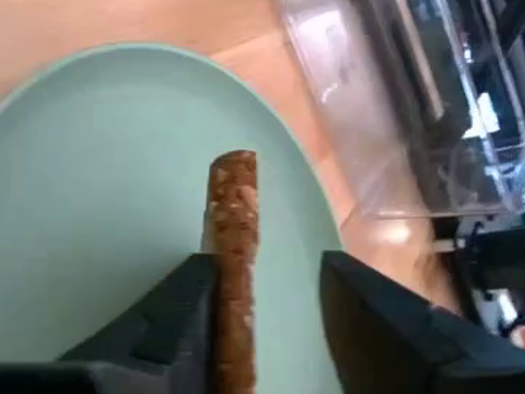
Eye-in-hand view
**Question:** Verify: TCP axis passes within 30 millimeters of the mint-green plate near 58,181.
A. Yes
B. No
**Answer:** B

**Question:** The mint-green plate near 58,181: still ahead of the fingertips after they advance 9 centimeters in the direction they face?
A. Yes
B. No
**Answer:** B

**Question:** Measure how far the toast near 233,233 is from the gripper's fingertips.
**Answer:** 0.015 meters.

